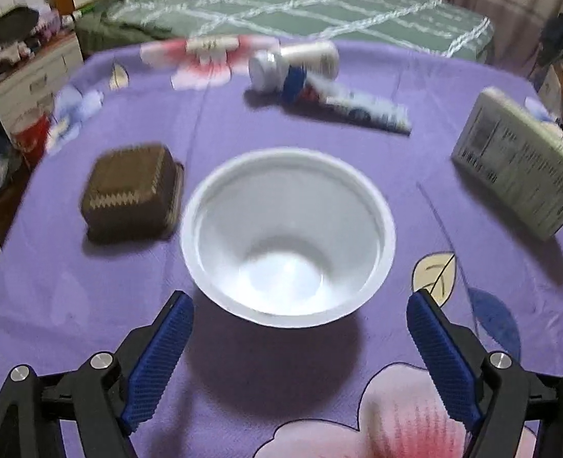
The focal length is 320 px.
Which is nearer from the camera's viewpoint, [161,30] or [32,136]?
[161,30]

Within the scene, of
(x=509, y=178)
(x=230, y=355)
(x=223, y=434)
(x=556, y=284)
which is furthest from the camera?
(x=509, y=178)

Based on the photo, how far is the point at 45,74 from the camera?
3.763 feet

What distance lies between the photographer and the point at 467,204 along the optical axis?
0.702 feet

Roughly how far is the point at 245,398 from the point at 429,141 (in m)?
0.252

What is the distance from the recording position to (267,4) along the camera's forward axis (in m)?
1.061

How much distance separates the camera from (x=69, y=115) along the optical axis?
10.69 inches

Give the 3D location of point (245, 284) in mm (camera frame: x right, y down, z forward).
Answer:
(-20, 31, 173)

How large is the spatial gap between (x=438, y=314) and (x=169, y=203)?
6.38 inches

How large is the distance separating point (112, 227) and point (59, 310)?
65 mm

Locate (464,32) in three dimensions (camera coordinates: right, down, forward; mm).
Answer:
(816, -880, 1036)

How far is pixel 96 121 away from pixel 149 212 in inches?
6.63

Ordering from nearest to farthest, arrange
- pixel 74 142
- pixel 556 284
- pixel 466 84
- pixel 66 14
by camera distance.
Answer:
1. pixel 556 284
2. pixel 74 142
3. pixel 466 84
4. pixel 66 14

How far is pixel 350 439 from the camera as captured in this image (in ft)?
0.410

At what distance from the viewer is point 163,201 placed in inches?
7.10

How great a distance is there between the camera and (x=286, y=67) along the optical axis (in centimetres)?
26.1

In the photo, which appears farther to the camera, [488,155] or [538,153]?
[488,155]

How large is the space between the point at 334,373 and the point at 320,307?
0.121ft

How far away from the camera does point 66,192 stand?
21.0cm

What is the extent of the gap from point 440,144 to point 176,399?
28.2cm

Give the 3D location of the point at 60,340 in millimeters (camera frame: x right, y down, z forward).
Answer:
(-131, 67, 145)

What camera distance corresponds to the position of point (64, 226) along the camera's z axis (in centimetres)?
19.2

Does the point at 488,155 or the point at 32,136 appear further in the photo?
the point at 32,136
